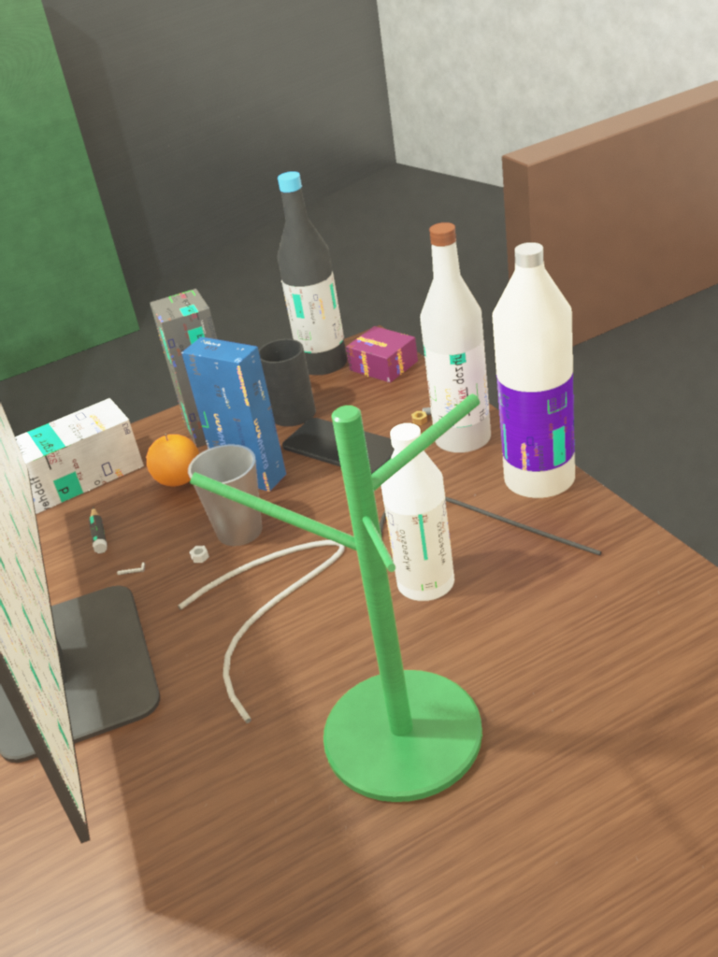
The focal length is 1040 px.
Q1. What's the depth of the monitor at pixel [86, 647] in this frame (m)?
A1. 1.17 m.

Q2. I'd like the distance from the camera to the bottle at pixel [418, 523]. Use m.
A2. 1.10 m.

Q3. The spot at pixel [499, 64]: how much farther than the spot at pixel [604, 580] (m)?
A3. 2.87 m.

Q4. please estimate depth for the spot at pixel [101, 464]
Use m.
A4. 1.42 m.

